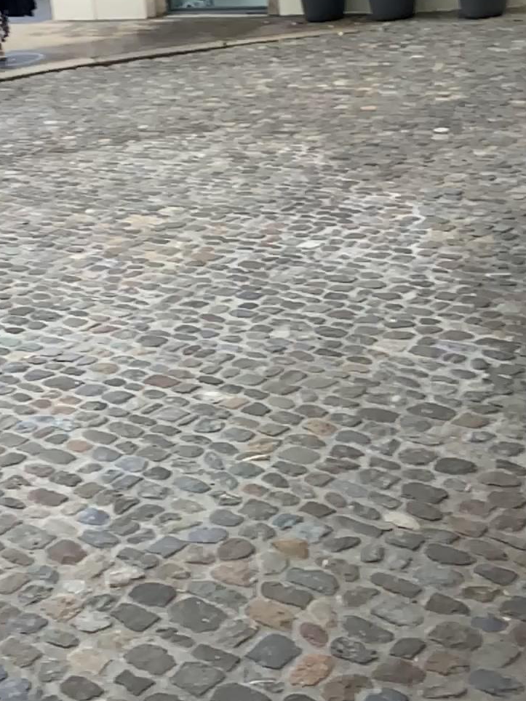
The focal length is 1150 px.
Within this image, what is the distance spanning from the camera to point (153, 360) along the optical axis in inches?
159

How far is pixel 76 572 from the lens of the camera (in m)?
2.80

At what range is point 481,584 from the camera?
2.62 meters

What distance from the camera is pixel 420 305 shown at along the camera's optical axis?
4.35m

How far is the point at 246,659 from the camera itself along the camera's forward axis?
2428mm

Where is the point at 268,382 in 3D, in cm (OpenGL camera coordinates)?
(2, -10, -379)

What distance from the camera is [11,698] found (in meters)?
2.37

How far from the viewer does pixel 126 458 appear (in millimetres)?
3355

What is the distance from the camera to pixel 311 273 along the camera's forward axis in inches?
189

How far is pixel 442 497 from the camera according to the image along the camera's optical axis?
3.00m
